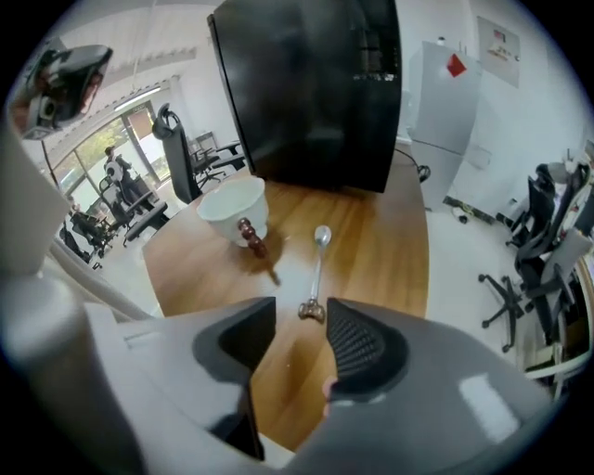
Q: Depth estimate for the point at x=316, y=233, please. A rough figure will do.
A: around 21 centimetres
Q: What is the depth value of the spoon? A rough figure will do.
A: around 18 centimetres
